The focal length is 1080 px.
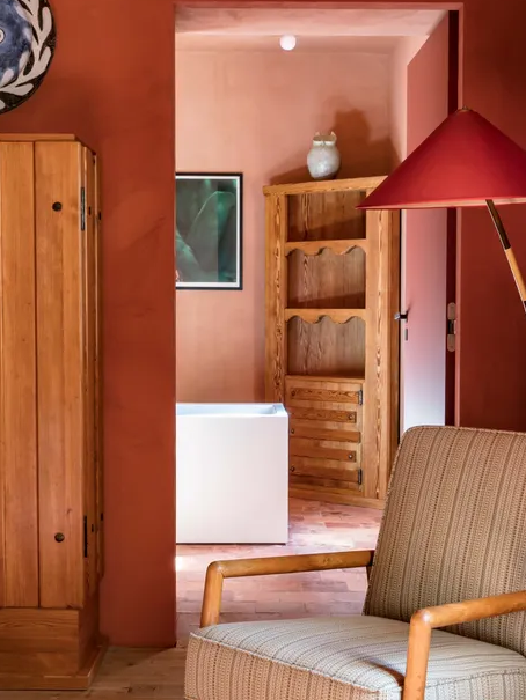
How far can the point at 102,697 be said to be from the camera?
3179 millimetres

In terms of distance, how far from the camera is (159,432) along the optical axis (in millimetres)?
3628

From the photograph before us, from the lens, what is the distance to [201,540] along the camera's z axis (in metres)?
5.09

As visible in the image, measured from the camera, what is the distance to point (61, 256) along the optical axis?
3200 millimetres

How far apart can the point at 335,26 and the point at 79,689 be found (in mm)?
2764

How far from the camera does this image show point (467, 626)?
2.51m

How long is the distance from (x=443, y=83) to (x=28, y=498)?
6.81ft

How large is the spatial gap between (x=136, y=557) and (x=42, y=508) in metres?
0.51

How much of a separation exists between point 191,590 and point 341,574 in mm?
631

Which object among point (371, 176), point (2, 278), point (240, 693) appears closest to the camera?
point (240, 693)

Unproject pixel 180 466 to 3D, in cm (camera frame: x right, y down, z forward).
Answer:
(-39, 55, 510)

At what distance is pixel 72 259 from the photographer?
10.5 feet

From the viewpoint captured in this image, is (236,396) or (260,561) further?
(236,396)

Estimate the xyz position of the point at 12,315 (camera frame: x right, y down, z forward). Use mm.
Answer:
(-744, -104, 3208)

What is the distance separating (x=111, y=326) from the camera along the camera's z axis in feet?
11.9

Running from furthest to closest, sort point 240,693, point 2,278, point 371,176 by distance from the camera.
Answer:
point 371,176 > point 2,278 > point 240,693

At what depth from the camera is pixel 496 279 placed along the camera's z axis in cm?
356

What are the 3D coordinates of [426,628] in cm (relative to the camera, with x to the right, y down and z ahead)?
(31, 53, 206)

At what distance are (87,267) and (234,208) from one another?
11.3ft

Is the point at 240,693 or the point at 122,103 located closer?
the point at 240,693

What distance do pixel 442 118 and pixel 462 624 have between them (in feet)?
6.96

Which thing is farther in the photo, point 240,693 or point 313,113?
point 313,113

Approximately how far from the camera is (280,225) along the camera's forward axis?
21.3 feet
